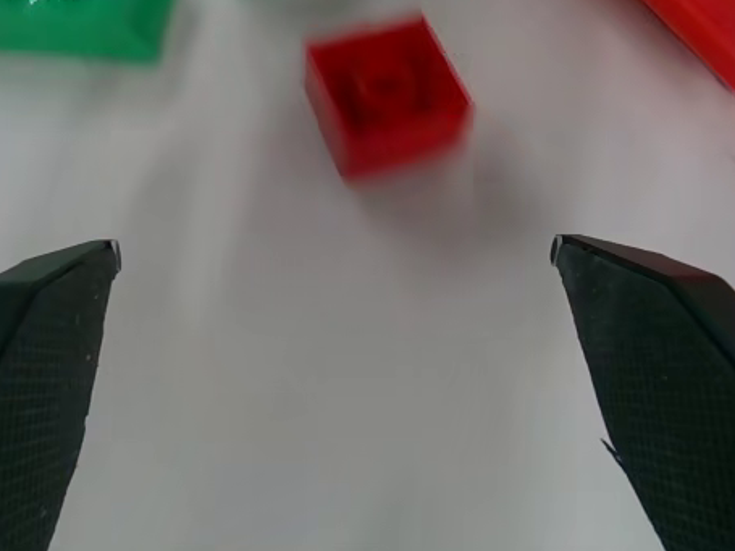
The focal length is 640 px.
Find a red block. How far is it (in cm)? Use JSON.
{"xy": [386, 92], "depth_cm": 15.9}
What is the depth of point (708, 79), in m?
0.178
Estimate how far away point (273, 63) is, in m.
0.182
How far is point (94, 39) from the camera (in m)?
0.175
